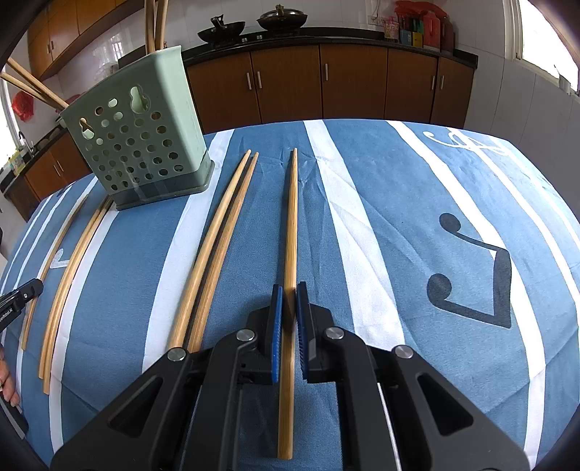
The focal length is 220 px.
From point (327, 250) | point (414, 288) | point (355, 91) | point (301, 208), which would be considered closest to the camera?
point (414, 288)

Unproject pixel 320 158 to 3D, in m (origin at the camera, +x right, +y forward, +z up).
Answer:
(0.033, 0.227, 0.081)

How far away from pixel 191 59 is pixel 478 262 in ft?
4.689

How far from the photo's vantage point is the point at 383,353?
6.7 centimetres

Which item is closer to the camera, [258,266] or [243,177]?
[258,266]

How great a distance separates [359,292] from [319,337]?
0.197 ft

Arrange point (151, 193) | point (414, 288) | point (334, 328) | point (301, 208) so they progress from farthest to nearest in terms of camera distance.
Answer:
point (151, 193) → point (301, 208) → point (414, 288) → point (334, 328)

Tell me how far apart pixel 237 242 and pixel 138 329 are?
3.89 inches

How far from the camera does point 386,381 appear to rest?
5.9cm

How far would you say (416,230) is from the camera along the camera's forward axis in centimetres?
15.4

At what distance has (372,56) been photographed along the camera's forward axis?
915mm

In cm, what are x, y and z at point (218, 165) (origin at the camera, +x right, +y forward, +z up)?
(-8.2, 23.9, 8.1)

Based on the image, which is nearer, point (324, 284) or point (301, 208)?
point (324, 284)

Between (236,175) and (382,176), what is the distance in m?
0.144

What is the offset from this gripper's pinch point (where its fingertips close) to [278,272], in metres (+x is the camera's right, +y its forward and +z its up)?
(-0.008, 0.013, 0.013)

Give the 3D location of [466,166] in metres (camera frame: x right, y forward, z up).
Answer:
(0.229, 0.213, 0.089)

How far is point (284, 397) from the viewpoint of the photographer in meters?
0.090

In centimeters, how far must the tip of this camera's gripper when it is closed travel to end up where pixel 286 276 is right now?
1.3

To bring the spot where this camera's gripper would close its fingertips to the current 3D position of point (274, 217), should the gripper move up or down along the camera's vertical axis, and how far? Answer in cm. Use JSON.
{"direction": "up", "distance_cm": 5.0}

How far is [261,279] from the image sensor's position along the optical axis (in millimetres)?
140

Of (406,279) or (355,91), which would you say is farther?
(355,91)

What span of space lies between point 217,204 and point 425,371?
0.193 metres

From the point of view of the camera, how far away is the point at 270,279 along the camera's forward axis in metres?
0.140

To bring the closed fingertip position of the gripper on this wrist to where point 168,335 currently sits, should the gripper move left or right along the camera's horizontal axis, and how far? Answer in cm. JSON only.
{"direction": "left", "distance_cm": 7.8}

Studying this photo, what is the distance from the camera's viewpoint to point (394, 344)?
10.4 centimetres

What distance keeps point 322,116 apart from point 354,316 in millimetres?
1371

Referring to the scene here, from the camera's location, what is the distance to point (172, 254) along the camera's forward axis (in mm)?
160
